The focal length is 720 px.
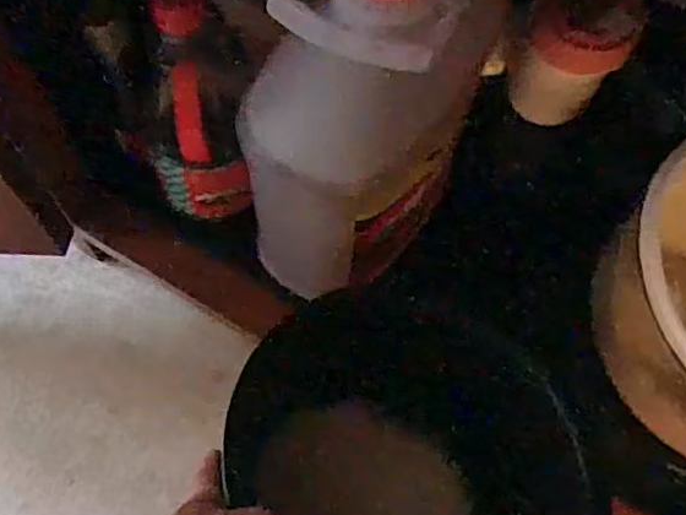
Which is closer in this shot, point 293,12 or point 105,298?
point 293,12

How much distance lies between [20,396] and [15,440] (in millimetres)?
42

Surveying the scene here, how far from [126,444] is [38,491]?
0.090 metres

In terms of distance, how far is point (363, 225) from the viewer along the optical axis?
0.487 m

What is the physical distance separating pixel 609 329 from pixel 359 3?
35.1 cm

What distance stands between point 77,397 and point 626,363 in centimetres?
49.5

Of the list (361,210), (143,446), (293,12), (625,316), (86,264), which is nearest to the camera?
(293,12)

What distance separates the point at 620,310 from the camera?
56.2 cm

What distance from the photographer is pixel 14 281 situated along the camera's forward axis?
736 mm

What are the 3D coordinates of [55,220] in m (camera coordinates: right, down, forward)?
(-0.256, -0.033, 0.628)

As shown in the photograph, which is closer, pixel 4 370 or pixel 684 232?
pixel 684 232

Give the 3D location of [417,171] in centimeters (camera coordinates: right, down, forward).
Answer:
(4.9, -5.8, 47.8)

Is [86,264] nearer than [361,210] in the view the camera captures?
No

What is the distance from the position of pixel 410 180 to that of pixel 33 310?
44.9 cm

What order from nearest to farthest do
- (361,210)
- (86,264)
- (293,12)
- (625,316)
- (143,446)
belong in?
(293,12) < (361,210) < (625,316) < (143,446) < (86,264)

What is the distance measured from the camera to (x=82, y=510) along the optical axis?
0.647 meters

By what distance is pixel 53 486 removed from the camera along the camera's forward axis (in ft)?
2.159

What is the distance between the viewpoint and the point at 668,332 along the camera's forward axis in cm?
50.3

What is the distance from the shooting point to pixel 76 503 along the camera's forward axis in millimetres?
651

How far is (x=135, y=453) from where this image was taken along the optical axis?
0.665 meters

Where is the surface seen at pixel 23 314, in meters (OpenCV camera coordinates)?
(-0.327, 0.058, 0.722)

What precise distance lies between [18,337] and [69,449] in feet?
0.421

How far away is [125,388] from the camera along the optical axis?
689mm
